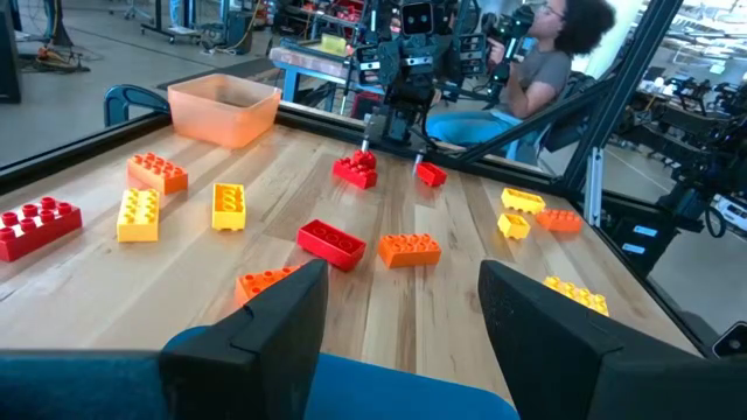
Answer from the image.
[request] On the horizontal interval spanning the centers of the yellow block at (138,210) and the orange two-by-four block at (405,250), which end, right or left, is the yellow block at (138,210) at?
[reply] left
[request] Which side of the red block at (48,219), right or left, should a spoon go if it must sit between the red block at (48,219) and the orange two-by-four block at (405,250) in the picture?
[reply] right
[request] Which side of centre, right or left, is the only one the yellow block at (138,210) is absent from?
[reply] right
